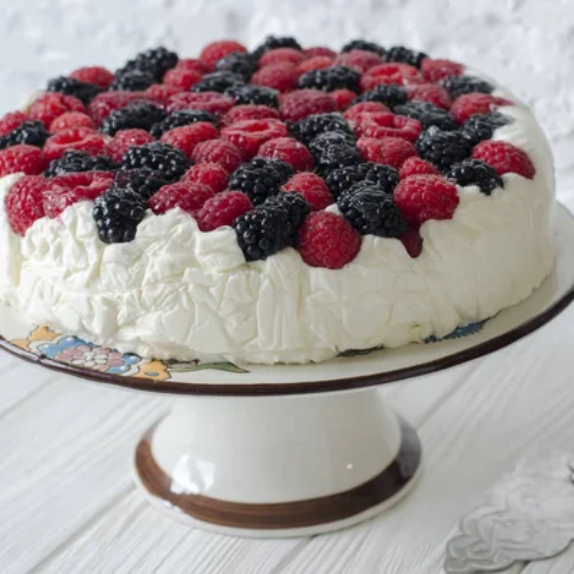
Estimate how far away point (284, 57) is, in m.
0.853
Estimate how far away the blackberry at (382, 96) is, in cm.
80.0
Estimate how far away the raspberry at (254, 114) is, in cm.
78.2
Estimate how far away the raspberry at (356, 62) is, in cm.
84.7
